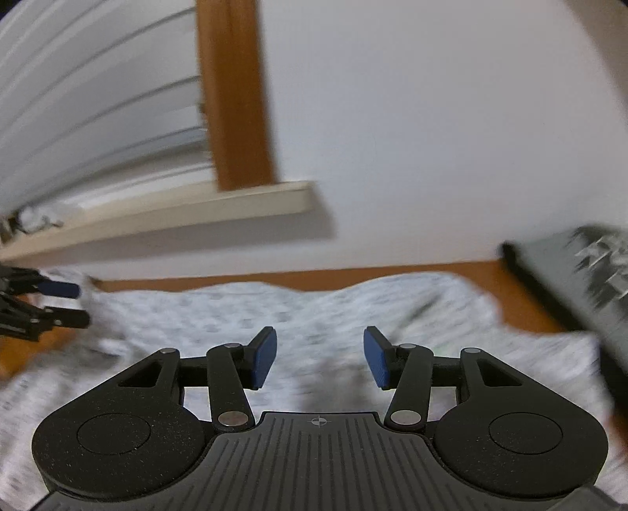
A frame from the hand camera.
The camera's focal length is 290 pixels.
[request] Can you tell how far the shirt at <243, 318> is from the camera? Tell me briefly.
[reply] 27.1cm or so.
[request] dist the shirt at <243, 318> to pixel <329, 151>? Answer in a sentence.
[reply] They're about 19.7cm apart.
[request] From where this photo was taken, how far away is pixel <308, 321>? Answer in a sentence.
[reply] The camera is 25.7cm from pixel <308, 321>.
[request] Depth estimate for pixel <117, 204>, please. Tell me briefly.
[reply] Estimated at 41.8cm.
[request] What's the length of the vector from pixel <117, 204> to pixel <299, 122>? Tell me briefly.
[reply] Close to 35.8cm.
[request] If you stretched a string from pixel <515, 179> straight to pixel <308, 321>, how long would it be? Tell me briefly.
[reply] 30.1cm
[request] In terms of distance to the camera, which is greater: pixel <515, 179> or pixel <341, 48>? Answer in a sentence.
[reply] Pixel <515, 179> is the more distant one.
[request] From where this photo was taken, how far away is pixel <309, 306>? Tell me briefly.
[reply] Approximately 27.4cm.
